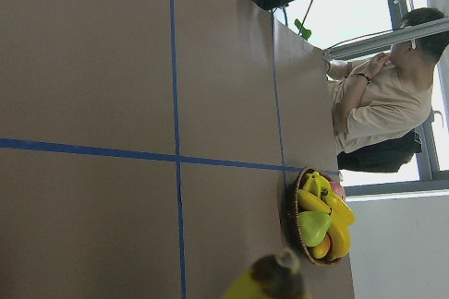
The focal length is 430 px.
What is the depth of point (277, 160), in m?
0.997
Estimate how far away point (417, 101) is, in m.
1.908
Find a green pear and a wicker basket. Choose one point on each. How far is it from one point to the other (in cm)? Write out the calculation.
Green pear: pixel (314, 222), depth ≈ 94.1 cm
Wicker basket: pixel (292, 209), depth ≈ 96.1 cm
Offset across the image ≈ 5.1 cm
Depth offset = 96.1 - 94.1 = 2.0 cm
Straight-line distance = √(offset across the image² + depth offset²) = √(5.1² + 2.0²) = 5.5 cm
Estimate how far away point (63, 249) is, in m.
0.495
